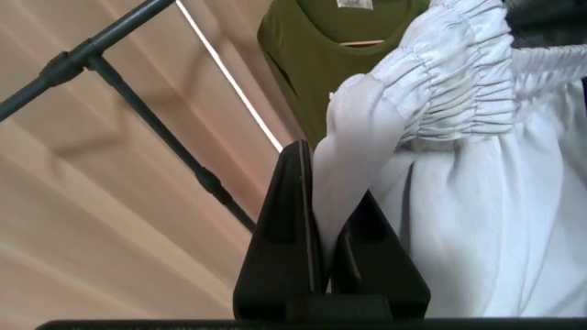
Operator: depth from camera for point (164, 214)
Answer in cm. Round it. Don't use digits.
Robot: eighty-one centimetres
Operator: What distance is point (48, 241) from the camera at (cm)? Round it. Don't use digits.
Robot: seventy-three centimetres
Operator: Point (182, 227) vs point (238, 235), which is nearer the lens?
Robot: point (182, 227)
Operator: Point (239, 245): how much farther than point (160, 161) (cm)? Round it. Don't use digits.
Robot: twenty-five centimetres
Operator: How far off is point (196, 231) from whoever took this picture (cm)? Round it. Don't use digits.
Robot: eighty-nine centimetres
Operator: I'm wondering how far point (48, 241) is from point (238, 235). Answer in cm. Round it. Don't use digits.
Robot: fifty-one centimetres
Operator: What distance is there between point (160, 161) and point (164, 214) (cm)? Round it. Don't use digits.
Robot: fifteen centimetres
Operator: Please estimate how far point (239, 245) lies from point (196, 231). Answer in cm. Round it. Don't use digits.
Robot: nineteen centimetres
